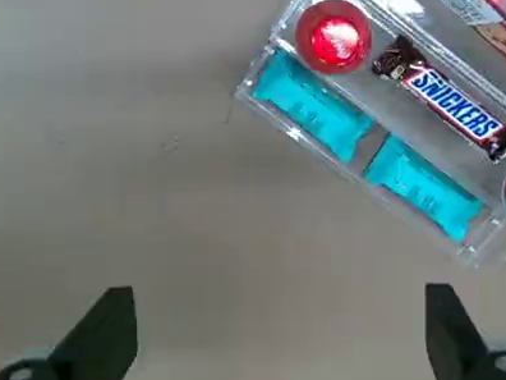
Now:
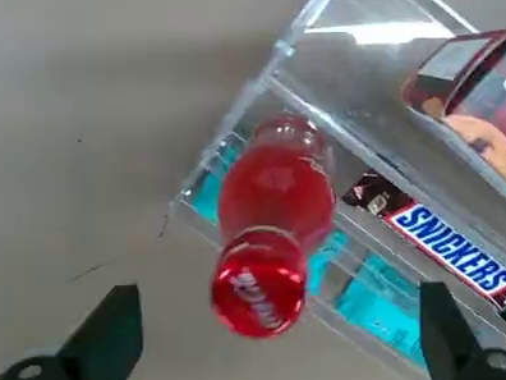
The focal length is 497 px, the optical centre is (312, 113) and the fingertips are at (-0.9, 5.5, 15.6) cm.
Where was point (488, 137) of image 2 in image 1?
out of view
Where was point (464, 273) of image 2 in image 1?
[462, 123]
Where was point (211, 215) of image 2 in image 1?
[267, 96]
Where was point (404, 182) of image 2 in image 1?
[416, 41]
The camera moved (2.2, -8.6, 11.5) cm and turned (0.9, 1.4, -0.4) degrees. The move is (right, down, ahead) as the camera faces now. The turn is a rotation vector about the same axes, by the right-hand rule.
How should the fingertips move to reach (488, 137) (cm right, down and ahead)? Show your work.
Match in image 1: out of view, so can't triangulate
Depth by eye ≈ 16.1 cm
Right of the camera = (x - centre x) * depth / focal length = (488 - 312) * 16.1 / 497 = 5.7 cm
Down from the camera = (y - centre y) * depth / focal length = (137 - 113) * 16.1 / 497 = 0.8 cm
From the fingertips = (right, down, depth) - fingertips = (5.7, 0.8, 16.1) - (-0.9, 5.5, 15.6) = (6.6, -4.7, 0.5) cm
Between the fingers? no
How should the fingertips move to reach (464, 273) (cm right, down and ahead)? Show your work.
Match in image 1: (462, 123)
Lens distortion: small
Corrected for the turn = (462, 123) rotated by (-0.9, -1.4, 0.4) degrees = (449, 132)
Disparity in y = 132 - 273 = -141 px
Pixels from centre = 132 - 113 = 19 px
Depth = (focal length * move down - pixels from centre * move ahead) / disparity = (497 * (-8.6) - 19 * 11.5) / (-141) = (-4274.2 - 218.5) / (-141) = -4492.7 / (-141) = 31.9 cm
Right of the camera = (x - centre x) * depth / focal length = (464 - 312) * 31.9 / 497 = 9.8 cm
Down from the camera = (y - centre y) * depth / focal length = (273 - 113) * 31.9 / 497 = 10.3 cm
From the fingertips = (right, down, depth) - fingertips = (9.8, 10.3, 31.9) - (-0.9, 5.5, 15.6) = (10.7, 4.8, 16.3) cm
Between the fingers? no
